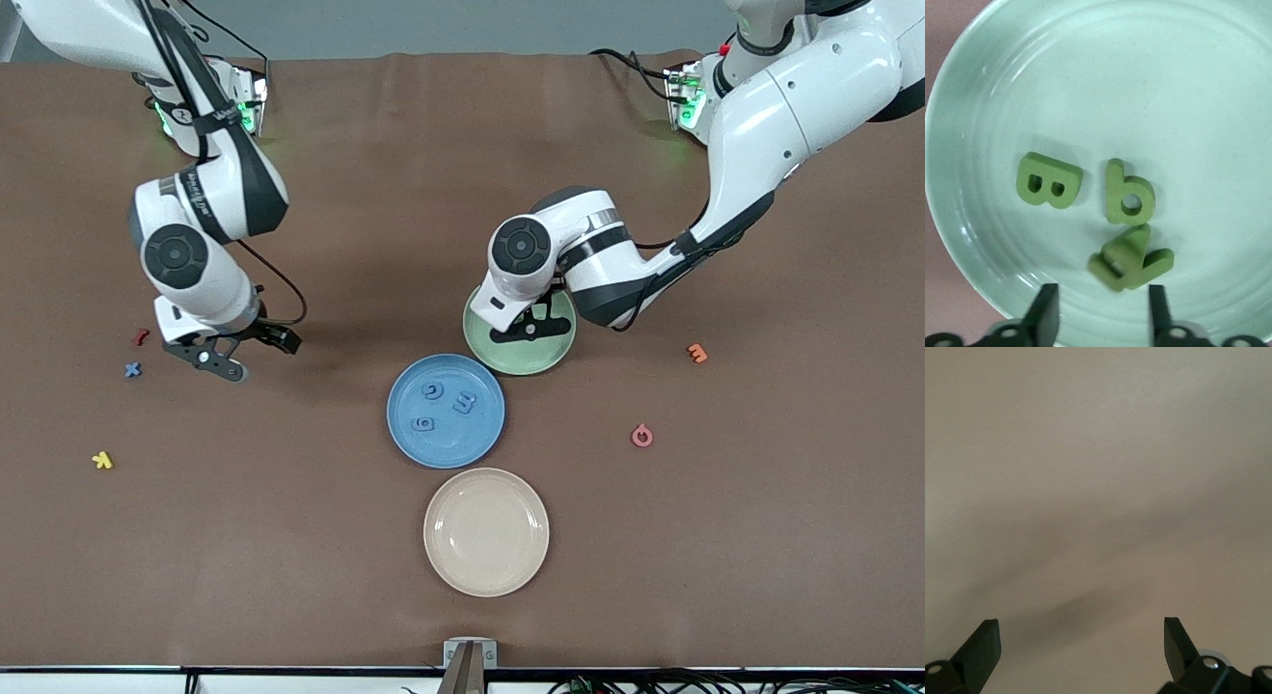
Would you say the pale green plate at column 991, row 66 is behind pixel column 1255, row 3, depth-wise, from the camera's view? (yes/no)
yes
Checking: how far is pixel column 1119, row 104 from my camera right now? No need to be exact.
17 cm
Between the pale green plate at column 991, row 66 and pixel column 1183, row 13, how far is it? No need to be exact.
8 cm
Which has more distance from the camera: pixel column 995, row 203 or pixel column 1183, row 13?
pixel column 995, row 203
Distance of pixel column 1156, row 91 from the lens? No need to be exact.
16 cm
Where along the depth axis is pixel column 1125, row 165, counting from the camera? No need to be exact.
18 cm
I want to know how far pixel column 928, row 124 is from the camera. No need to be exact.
16 cm
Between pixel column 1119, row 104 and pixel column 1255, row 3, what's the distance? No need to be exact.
7 cm
